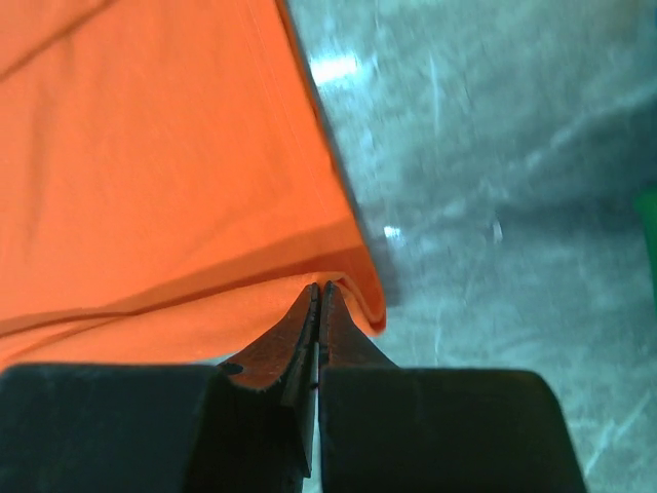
**Can you see whether the point at 244,44 or the point at 362,280 is farther from the camera? Return JSON.**
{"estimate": "point at 362,280"}

**Camera distance of the point at 523,64 (meters)? Return JSON.**
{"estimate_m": 0.140}

**Along the viewing direction, how far away is the point at 307,216 (meters)? Return JSON.**
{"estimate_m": 0.188}

**Quick one: depth of the point at 533,453 (meters)? Return JSON.**
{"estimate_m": 0.029}

